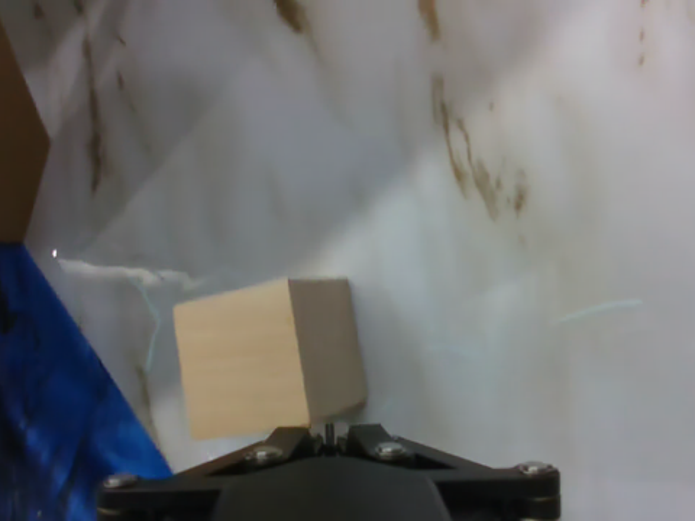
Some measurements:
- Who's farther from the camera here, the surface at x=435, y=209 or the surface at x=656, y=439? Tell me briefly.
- The surface at x=435, y=209, by depth.
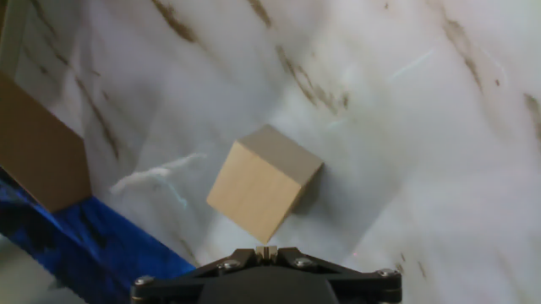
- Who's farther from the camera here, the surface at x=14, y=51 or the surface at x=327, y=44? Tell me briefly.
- The surface at x=14, y=51, by depth.
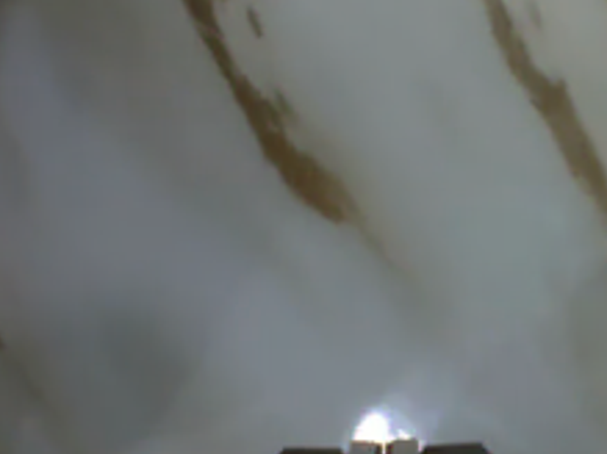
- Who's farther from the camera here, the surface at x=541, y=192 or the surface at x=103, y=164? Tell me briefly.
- The surface at x=103, y=164, by depth.
